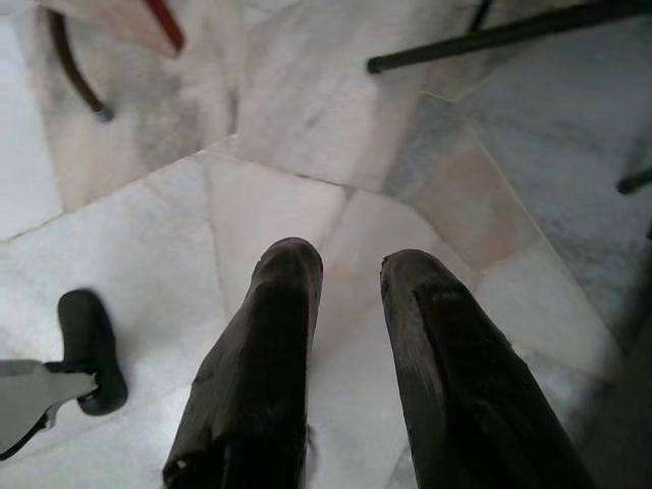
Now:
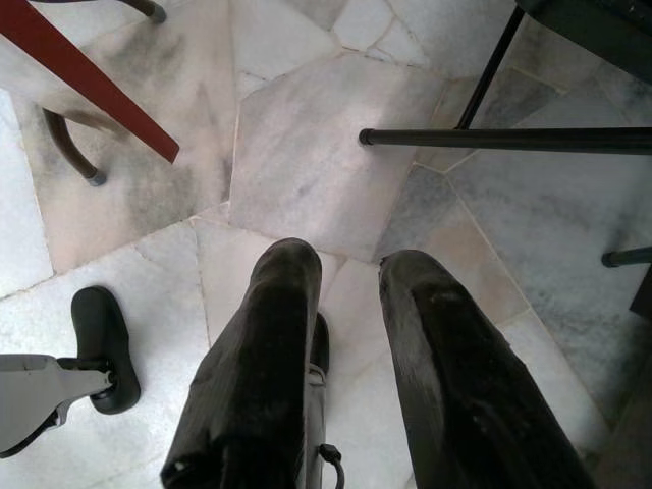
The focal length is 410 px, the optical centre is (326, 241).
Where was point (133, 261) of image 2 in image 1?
[142, 196]
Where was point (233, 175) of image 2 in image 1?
[240, 108]
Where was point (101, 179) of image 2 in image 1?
[108, 116]
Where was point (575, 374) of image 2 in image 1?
[591, 304]
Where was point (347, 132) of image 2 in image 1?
[354, 62]
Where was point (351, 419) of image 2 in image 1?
[364, 351]
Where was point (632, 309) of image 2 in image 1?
[649, 236]
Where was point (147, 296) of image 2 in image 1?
[156, 232]
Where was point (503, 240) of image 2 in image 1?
[515, 169]
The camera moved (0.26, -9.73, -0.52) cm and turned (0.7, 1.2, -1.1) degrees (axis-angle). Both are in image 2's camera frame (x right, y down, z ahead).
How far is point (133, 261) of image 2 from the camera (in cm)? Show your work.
In image 1: (142, 196)
Lens distortion: small
With the camera's turn undone = (142, 196) rotated by (-0.7, -1.2, 1.1) degrees = (133, 197)
Parallax in y = 197 - 261 = -64 px
Pixels from centre = 197 - 241 = -44 px
Depth = (focal length · move down - pixels from centre · move ahead) / parallax = (410 · (-9.73) - (-44) · (-0.52)) / (-64) = (-3989.3 - 22.88) / (-64) = -4012.18 / (-64) = 62.7 cm
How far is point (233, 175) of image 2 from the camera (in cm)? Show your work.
In image 1: (240, 108)
Lens distortion: small
With the camera's turn undone = (240, 108) rotated by (-0.7, -1.2, 1.1) degrees = (234, 111)
Parallax in y = 111 - 175 = -64 px
Pixels from centre = 111 - 241 = -130 px
Depth = (focal length · move down - pixels from centre · move ahead) / parallax = (410 · (-9.73) - (-130) · (-0.52)) / (-64) = (-3989.3 - 67.6) / (-64) = -4056.9 / (-64) = 63.4 cm
